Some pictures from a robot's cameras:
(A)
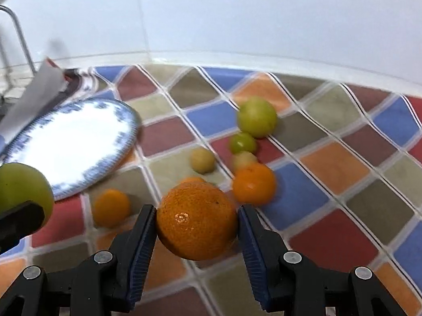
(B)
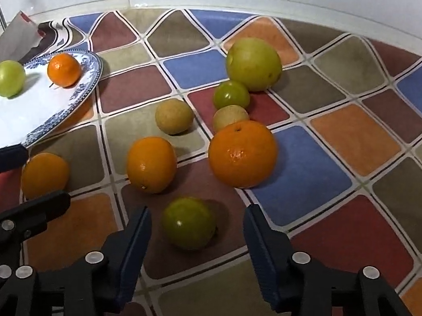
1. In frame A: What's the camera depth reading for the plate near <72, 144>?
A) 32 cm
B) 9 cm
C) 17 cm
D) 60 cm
A)
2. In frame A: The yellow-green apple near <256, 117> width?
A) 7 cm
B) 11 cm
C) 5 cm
C)
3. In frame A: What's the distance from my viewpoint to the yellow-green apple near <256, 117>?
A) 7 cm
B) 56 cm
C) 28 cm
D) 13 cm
C)
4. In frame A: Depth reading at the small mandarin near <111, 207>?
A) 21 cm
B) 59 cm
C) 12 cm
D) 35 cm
A)
